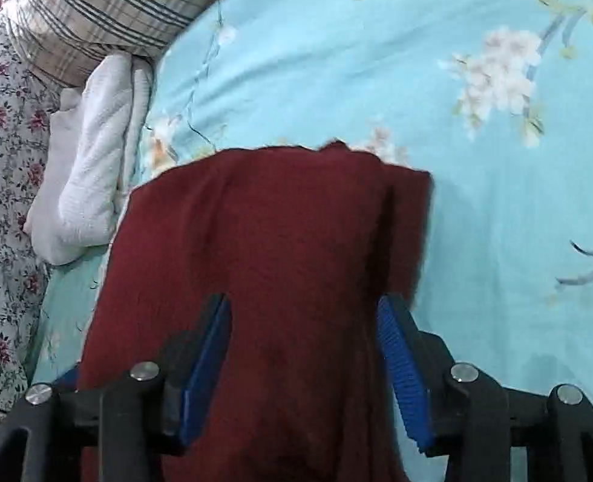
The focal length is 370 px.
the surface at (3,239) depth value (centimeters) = 52.7
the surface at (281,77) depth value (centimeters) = 29.2
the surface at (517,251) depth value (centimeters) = 14.2
